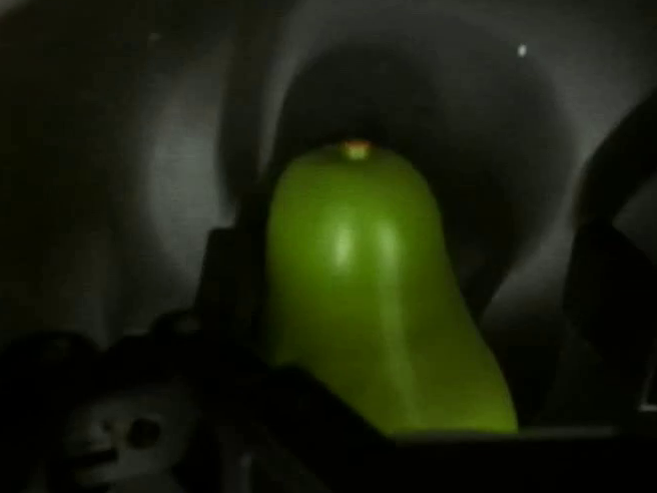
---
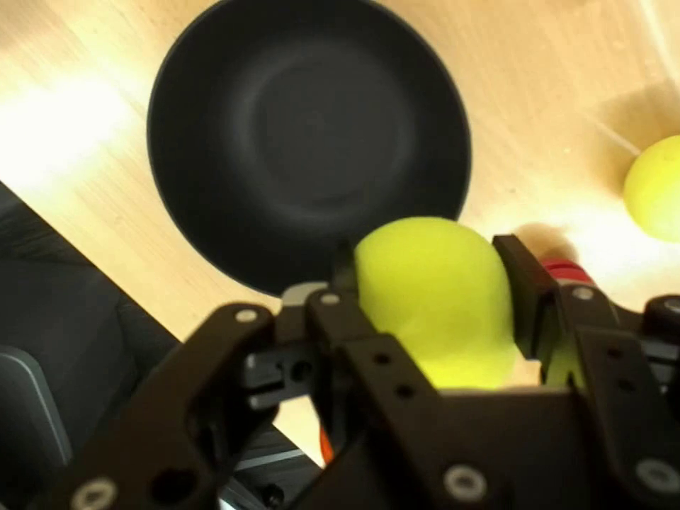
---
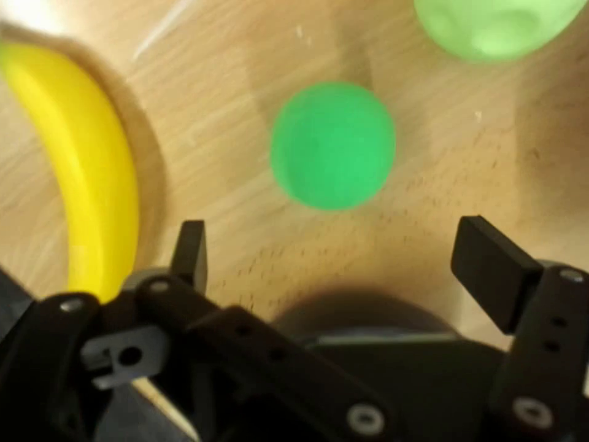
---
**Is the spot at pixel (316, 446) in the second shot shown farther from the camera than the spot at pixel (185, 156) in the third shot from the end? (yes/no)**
yes

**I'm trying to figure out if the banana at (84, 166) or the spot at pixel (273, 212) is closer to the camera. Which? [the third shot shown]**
banana at (84, 166)

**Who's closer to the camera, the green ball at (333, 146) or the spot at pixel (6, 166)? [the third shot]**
green ball at (333, 146)

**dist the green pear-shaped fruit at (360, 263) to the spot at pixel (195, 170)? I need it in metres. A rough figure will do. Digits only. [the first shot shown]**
0.04

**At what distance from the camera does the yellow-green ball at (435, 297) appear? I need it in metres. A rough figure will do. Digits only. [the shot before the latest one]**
0.14

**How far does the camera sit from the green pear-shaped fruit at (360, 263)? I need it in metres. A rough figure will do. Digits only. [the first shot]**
0.13

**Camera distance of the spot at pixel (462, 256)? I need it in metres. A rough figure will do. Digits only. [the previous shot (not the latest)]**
0.15

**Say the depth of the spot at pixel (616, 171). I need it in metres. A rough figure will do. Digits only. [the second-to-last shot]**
0.31

